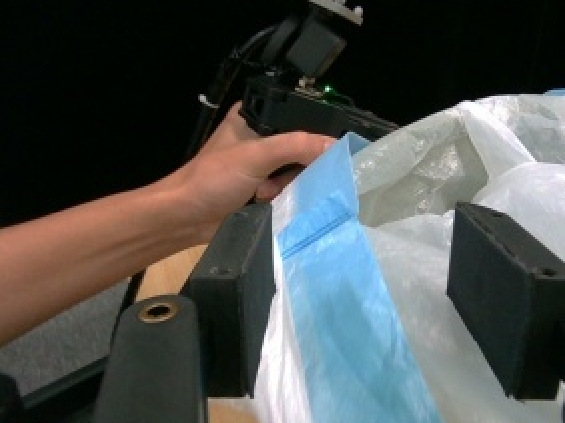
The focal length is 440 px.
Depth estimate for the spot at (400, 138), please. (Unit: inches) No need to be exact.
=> 8 inches.
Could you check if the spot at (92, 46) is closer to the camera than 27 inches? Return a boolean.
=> False
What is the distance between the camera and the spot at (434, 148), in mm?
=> 215 millimetres.
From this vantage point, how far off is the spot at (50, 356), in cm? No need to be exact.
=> 120 centimetres.
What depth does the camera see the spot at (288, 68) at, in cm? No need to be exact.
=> 28 centimetres.
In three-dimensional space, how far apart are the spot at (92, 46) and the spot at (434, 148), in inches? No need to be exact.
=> 39 inches.
